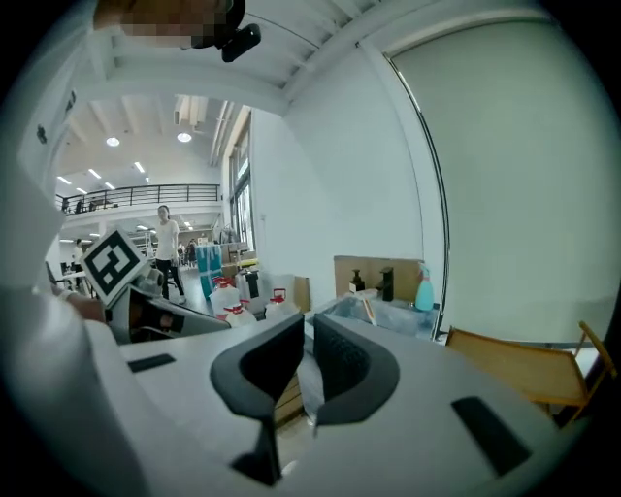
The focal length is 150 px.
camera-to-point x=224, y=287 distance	1.21 m
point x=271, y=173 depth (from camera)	1.79 m
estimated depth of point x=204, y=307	1.80 m
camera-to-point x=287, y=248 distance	1.61 m
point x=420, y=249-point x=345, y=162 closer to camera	point x=420, y=249
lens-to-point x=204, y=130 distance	3.72 m
